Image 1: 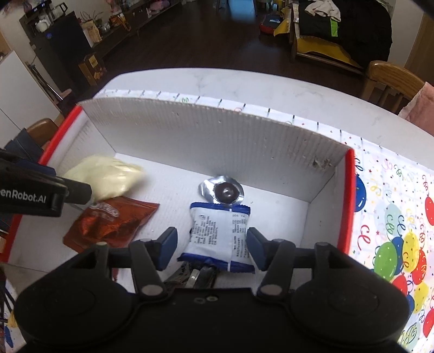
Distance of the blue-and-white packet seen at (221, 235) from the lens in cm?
approximately 17.6 centimetres
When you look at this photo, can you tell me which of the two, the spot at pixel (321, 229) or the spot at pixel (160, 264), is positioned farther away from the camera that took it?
the spot at pixel (321, 229)
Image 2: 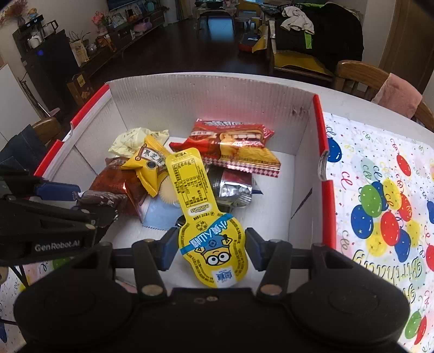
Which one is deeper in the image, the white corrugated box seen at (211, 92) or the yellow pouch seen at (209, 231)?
the white corrugated box
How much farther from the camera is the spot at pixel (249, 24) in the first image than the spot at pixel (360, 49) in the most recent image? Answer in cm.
85.0 centimetres
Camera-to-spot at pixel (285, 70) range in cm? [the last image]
approximately 155.9 centimetres
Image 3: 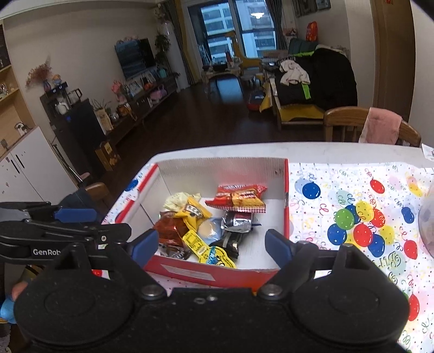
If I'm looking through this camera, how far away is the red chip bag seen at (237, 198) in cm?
approximately 32.1 centimetres
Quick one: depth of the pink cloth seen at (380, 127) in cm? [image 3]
approximately 56.4 centimetres
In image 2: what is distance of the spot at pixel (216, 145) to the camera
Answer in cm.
approximately 16.8 centimetres
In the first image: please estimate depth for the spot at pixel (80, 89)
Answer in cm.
approximately 163.0 centimetres
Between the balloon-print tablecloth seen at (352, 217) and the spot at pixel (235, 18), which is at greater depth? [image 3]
the spot at pixel (235, 18)
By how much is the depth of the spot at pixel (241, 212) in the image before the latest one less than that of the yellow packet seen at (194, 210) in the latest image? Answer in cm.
14.5 centimetres
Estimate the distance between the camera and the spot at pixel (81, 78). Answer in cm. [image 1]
approximately 157.9 centimetres
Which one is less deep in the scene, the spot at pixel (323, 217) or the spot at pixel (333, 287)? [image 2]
the spot at pixel (333, 287)
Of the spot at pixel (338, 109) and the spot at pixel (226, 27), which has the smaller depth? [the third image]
the spot at pixel (338, 109)
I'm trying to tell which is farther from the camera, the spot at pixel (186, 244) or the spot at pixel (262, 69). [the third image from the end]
the spot at pixel (262, 69)
